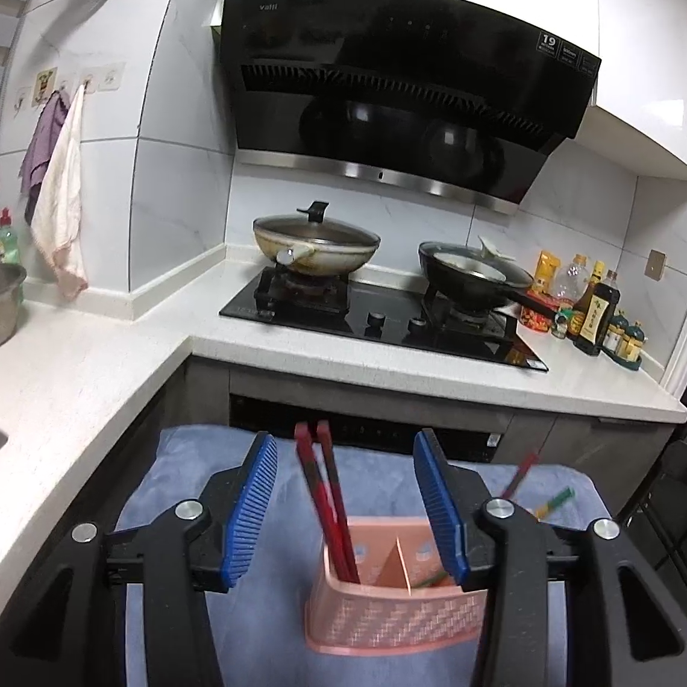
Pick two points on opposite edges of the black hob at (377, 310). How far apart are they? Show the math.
Physical size ~ 71.2 cm
Edges: (244, 287), (517, 335)
Size in the image = sqrt((517 - 244)**2 + (335 - 287)**2) = 277 px
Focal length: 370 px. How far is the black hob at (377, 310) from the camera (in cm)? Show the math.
Distance from the camera = focal length * physical size / size in the image = 370 * 71.2 / 277 = 95.1 cm
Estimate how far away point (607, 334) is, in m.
1.035
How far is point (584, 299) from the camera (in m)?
1.004
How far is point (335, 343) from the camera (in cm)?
72.8
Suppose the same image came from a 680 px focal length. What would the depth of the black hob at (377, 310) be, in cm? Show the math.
Distance from the camera = focal length * physical size / size in the image = 680 * 71.2 / 277 = 174.8 cm
